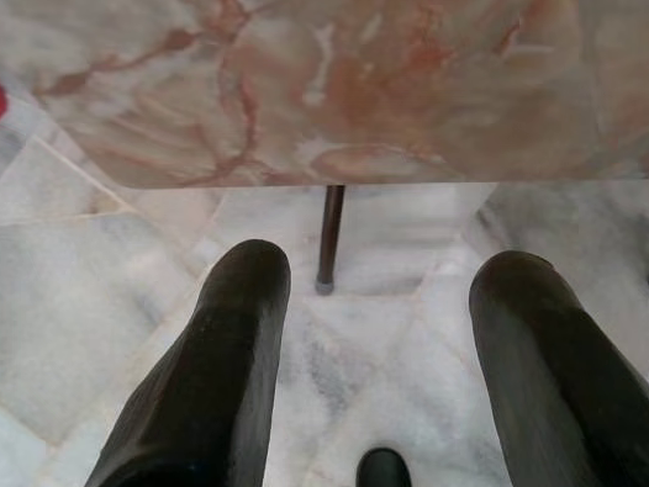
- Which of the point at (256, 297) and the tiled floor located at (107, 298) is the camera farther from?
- The tiled floor located at (107, 298).
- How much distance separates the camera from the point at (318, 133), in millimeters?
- 401 millimeters.
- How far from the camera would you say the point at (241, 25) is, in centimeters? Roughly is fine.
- 30 centimeters.
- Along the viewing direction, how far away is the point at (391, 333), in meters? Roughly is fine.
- 0.68 meters.
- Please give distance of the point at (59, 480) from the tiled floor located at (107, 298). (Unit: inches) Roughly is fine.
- 9 inches.
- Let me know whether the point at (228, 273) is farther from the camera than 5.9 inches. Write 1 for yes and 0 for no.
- 0
